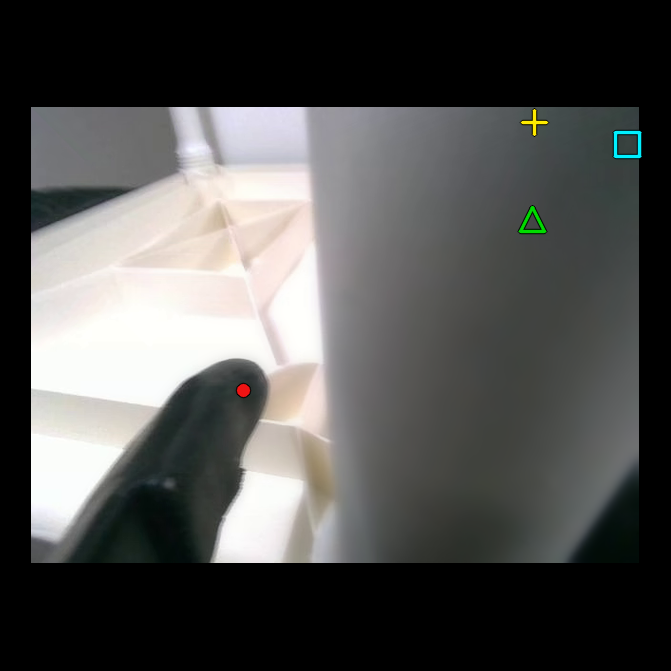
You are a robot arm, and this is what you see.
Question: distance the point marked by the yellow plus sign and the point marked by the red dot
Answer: 10.1 centimetres.

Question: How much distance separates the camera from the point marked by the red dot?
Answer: 8.5 centimetres.

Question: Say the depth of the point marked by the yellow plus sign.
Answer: 10.1 centimetres.

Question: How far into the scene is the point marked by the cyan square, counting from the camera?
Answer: 9.1 centimetres.

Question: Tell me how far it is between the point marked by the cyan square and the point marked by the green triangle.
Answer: 2.5 centimetres.

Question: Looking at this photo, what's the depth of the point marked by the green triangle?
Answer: 10.6 centimetres.

